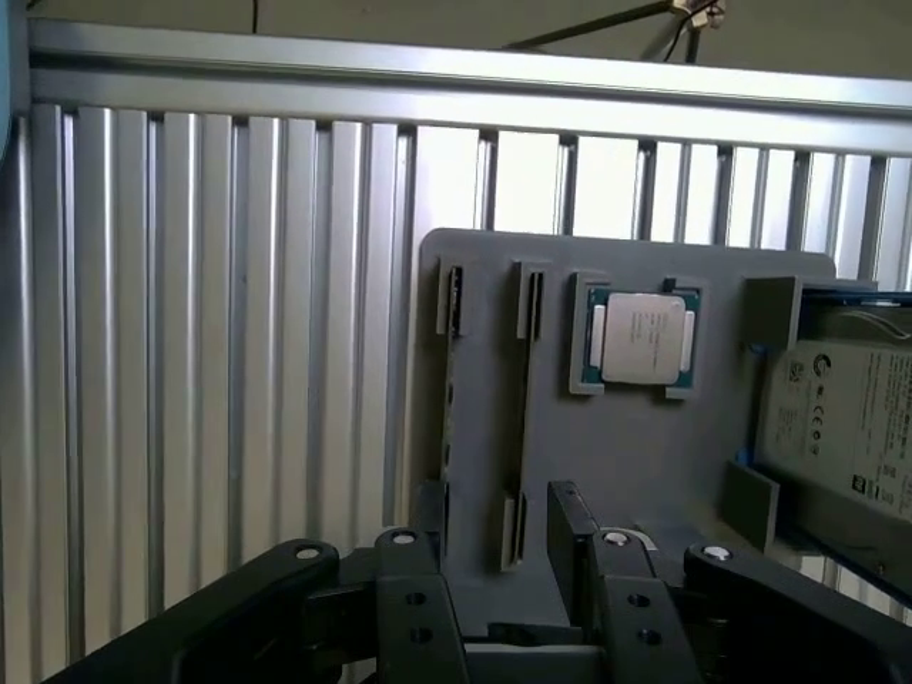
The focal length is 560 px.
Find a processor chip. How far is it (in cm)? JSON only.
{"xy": [644, 342], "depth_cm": 26.5}
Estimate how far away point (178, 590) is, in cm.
29.2
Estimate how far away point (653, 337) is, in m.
0.26
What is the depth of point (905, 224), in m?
0.29
